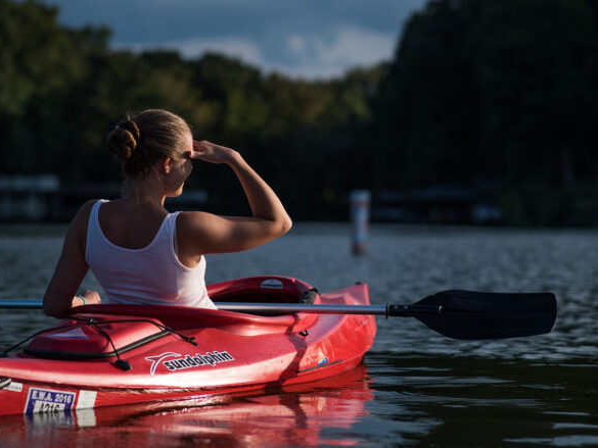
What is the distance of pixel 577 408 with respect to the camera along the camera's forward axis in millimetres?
6750

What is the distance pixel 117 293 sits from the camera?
6.35 meters

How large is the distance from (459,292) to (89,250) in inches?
115

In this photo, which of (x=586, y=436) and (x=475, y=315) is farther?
(x=475, y=315)

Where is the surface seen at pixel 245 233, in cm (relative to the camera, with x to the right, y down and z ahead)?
(-29, 5, 586)

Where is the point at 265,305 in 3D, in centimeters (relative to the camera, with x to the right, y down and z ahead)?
(-24, 59, 778)

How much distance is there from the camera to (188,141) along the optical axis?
5.84 meters

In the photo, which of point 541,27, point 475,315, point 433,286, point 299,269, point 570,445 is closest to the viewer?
point 570,445

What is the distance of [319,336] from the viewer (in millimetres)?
7913

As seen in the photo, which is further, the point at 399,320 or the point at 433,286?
the point at 433,286

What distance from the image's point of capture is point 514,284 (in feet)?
58.9

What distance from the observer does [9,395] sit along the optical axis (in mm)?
5807

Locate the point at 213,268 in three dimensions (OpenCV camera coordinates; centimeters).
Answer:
(-183, 96, 2298)

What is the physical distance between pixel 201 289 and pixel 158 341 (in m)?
0.40

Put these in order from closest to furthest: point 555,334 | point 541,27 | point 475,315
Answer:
1. point 475,315
2. point 555,334
3. point 541,27

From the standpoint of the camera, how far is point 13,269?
72.0ft

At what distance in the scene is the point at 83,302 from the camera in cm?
662

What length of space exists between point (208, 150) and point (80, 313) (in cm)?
134

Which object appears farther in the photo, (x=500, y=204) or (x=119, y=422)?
(x=500, y=204)

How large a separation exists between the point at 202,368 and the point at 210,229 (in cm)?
121

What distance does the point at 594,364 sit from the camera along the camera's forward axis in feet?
28.9

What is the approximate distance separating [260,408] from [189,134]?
181cm

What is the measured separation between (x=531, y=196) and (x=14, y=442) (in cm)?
6203
